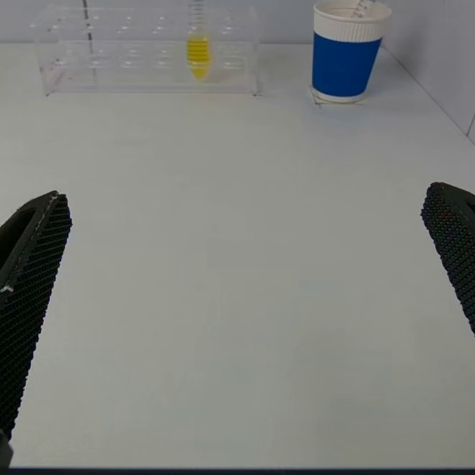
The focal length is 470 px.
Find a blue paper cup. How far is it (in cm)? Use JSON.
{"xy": [349, 36], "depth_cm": 45.4}
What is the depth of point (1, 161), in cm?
40.7
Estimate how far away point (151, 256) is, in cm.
31.5
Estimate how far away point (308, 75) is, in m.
0.565
